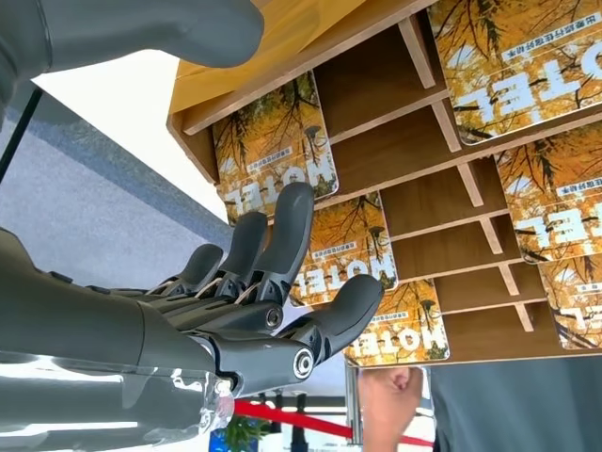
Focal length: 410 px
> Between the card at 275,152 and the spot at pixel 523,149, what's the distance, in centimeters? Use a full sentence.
The vector from the card at 275,152 to the spot at pixel 523,149 has a length of 8.9 centimeters.
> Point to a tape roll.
This photo doesn't show any tape roll.
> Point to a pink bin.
I don't see a pink bin.
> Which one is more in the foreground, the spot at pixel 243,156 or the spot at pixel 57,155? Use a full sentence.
Comparing how far the spot at pixel 243,156 and the spot at pixel 57,155 are from the camera, the nearer is the spot at pixel 243,156.
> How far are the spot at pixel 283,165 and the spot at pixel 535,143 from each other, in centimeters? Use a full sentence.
distance from the spot at pixel 283,165 to the spot at pixel 535,143 is roughly 8.9 centimeters
